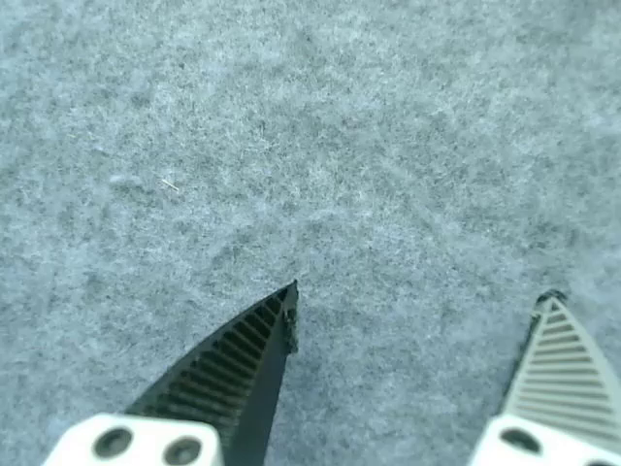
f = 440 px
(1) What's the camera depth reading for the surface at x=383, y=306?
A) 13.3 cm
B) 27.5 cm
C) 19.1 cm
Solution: A) 13.3 cm
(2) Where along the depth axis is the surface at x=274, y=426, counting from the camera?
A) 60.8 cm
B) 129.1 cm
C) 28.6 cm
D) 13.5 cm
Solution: D) 13.5 cm
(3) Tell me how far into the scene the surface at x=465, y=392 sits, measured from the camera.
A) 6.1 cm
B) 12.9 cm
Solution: B) 12.9 cm
